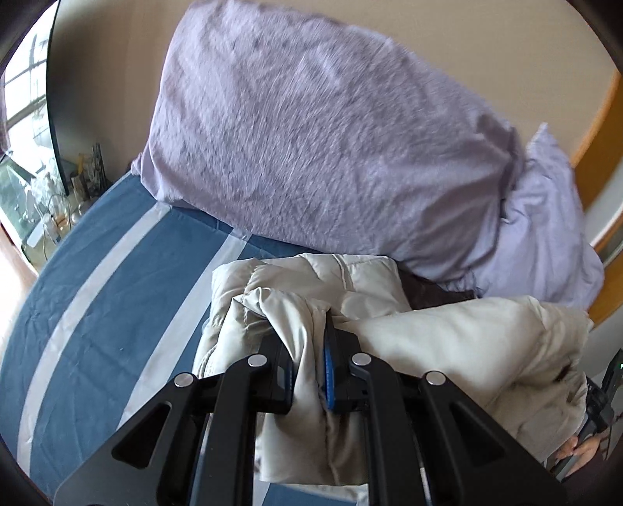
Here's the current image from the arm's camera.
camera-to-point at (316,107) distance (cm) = 23.1
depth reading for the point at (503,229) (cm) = 32.7
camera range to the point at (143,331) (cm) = 19.9
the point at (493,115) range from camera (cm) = 22.2
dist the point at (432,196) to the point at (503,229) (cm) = 20.3
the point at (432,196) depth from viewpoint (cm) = 26.9
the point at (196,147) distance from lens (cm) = 26.3
